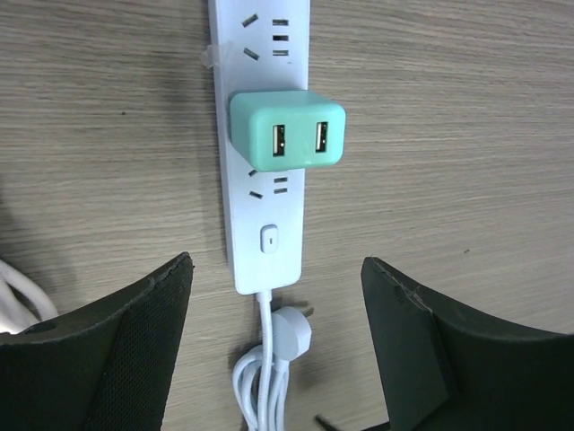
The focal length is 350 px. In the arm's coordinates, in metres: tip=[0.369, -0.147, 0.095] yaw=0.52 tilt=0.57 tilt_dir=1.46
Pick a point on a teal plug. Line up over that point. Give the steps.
Teal plug: pixel (283, 130)
Spot straight below the gripper: (246, 213)
Gap right in the image ≈ 0.004 m
Gap up in the image ≈ 0.053 m
Image right, in the arm's axes = (cos(yaw), sin(yaw)) = (cos(0.52), sin(0.52)) = (0.868, 0.497)
Image up, in the arm's axes = (-sin(yaw), cos(yaw)) = (-0.497, 0.868)
Move = gap right * image right + gap up * image up = 0.004 * (0.868, 0.497) + 0.053 * (-0.497, 0.868) = (-0.023, 0.048) m
Target = tip + move = (0.369, -0.147) + (-0.023, 0.048) = (0.346, -0.099) m
Length of the move = sqrt((-0.023)^2 + 0.048^2) = 0.053 m
Lined up before moving (within 0.02 m)? 0.053 >= 0.02, so no
